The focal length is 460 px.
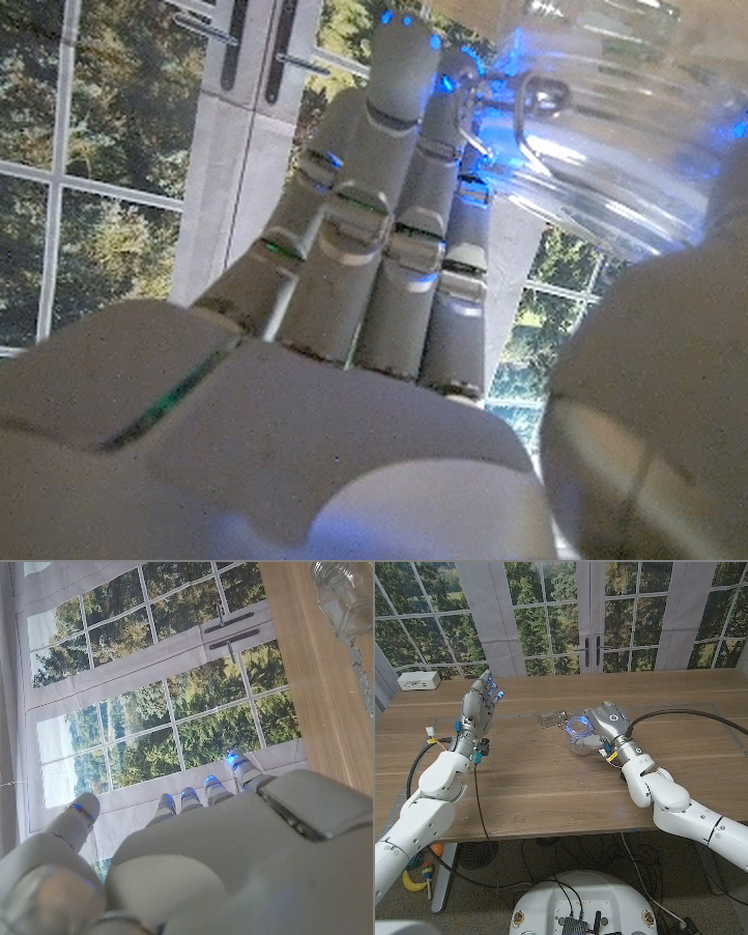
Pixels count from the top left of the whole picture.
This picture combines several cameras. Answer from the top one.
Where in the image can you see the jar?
(626, 61)

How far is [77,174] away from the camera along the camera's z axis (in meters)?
0.546

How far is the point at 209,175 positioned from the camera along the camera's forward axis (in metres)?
0.568

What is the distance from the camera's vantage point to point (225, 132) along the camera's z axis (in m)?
0.553

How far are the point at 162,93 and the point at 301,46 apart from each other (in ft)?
0.508

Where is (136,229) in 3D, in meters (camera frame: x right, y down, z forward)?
(-0.265, -0.055, 0.580)

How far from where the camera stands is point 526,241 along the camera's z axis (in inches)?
26.85

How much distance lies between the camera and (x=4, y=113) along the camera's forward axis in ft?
1.687

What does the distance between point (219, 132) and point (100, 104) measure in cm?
11.2

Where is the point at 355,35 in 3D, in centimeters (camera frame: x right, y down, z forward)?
(-1.8, -26.4, 53.8)

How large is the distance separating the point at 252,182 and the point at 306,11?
190 millimetres

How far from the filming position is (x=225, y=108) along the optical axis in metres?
0.543

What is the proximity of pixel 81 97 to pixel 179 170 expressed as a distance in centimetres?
10.5

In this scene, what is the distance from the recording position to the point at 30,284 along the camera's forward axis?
583mm

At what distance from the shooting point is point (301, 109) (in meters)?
0.557
